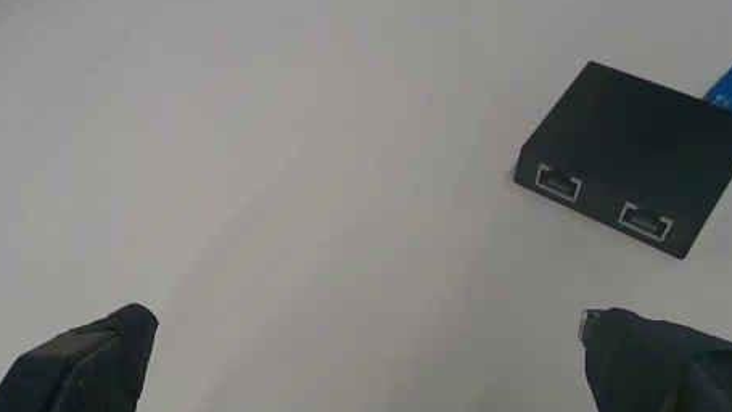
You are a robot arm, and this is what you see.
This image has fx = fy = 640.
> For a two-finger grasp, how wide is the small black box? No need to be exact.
54 mm
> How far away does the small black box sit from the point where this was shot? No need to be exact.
188 mm
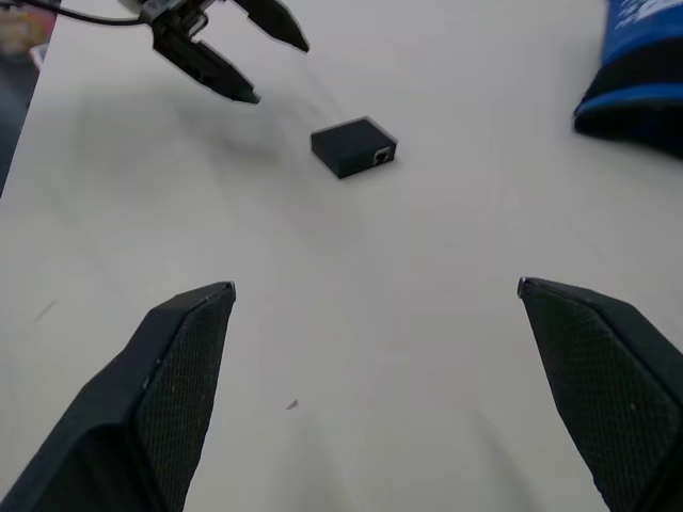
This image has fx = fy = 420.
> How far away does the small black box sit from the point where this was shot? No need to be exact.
325 mm
